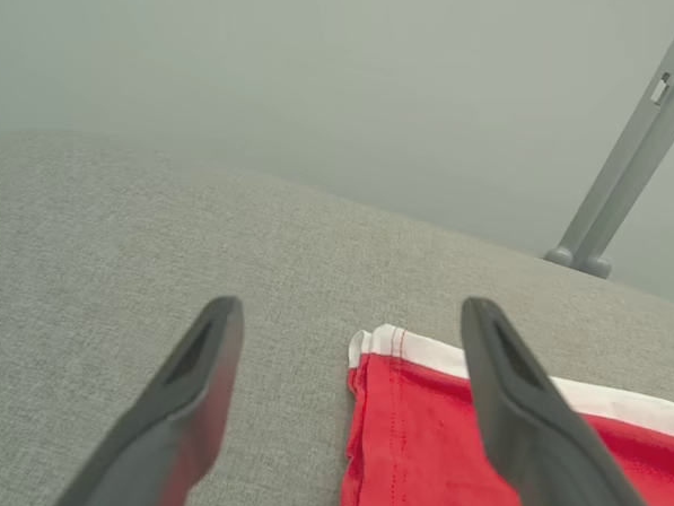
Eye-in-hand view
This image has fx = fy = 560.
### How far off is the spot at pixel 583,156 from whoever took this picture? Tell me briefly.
The spot at pixel 583,156 appears at a camera distance of 0.694 metres.

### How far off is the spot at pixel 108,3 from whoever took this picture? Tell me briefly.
The spot at pixel 108,3 appears at a camera distance of 0.637 metres.

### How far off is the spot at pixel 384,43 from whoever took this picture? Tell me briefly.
The spot at pixel 384,43 appears at a camera distance of 0.644 metres.

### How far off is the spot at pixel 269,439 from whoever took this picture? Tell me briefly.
The spot at pixel 269,439 appears at a camera distance of 0.226 metres.

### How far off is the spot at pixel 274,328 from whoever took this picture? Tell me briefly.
The spot at pixel 274,328 appears at a camera distance of 0.283 metres.

